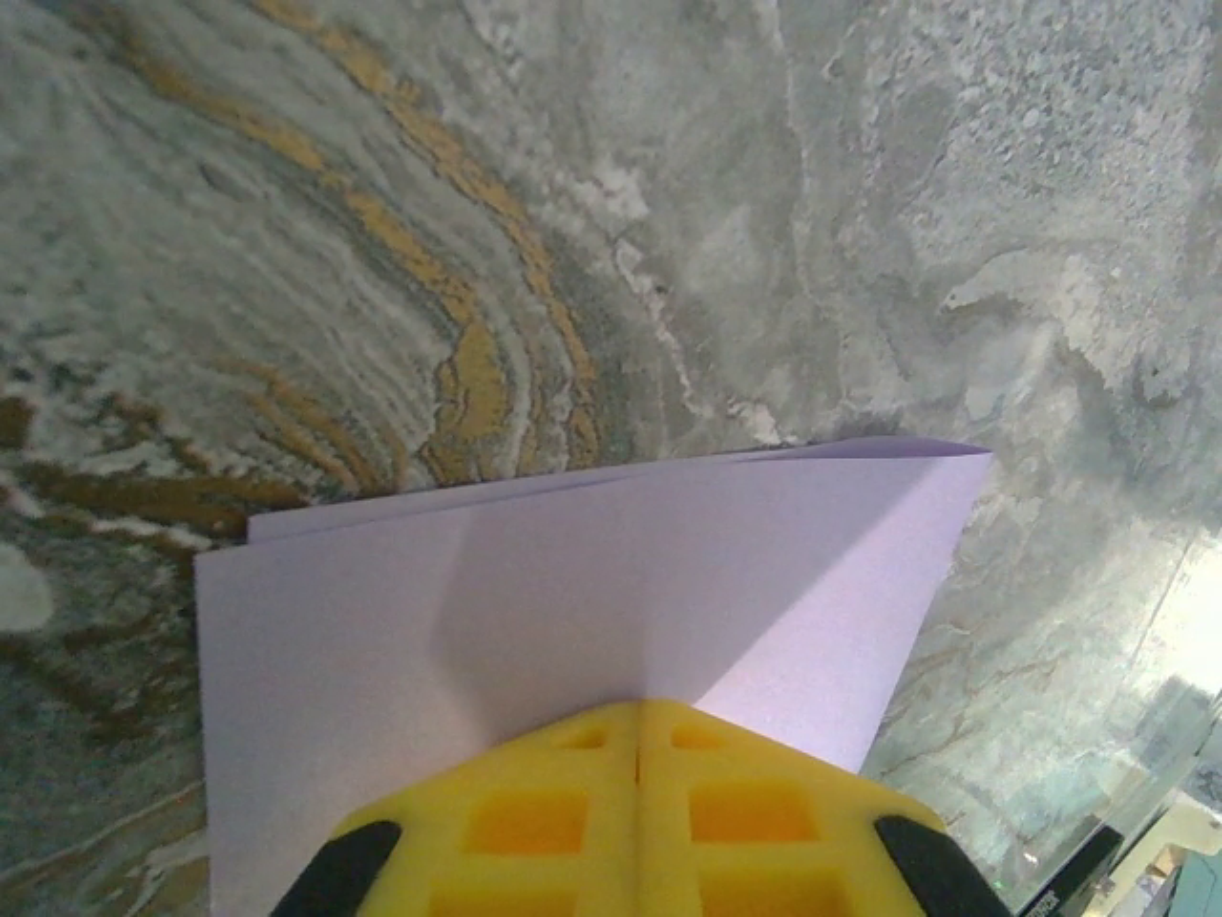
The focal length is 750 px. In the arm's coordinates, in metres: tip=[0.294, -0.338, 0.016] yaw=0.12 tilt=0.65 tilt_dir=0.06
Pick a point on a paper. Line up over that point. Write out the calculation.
Paper: at (571, 593)
Going straight down, the gripper lands at: (626, 737)
Error right in the image ~ -0.008 m
Error up in the image ~ 0.027 m
Image right, in the arm's axes = (cos(yaw), sin(yaw)) = (cos(0.12), sin(0.12)) = (0.993, 0.120)
Image up, in the arm's axes = (-sin(yaw), cos(yaw)) = (-0.120, 0.993)
Move = error right * image right + error up * image up = -0.008 * (0.993, 0.120) + 0.027 * (-0.120, 0.993) = (-0.011, 0.026) m
Goal = tip + move = (0.294, -0.338) + (-0.011, 0.026) = (0.283, -0.312) m
Distance to move = sqrt((-0.011)**2 + 0.026**2) = 0.028 m
Lined up before moving (within 0.02 m)? 0.028 >= 0.02, so no
